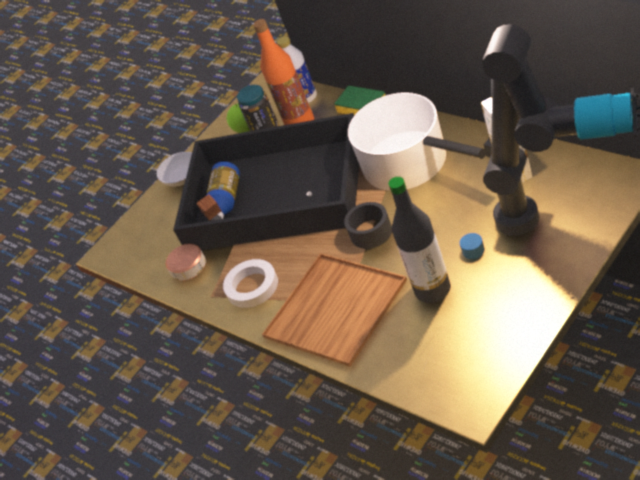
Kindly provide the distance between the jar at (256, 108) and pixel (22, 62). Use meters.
about 2.3 metres
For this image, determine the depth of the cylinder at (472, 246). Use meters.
about 2.2 metres
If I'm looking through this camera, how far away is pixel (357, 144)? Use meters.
about 2.5 metres
